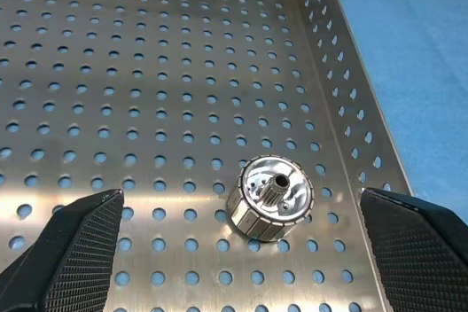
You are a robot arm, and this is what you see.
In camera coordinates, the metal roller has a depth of 7.1 inches.
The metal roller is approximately 1.9 inches in width.
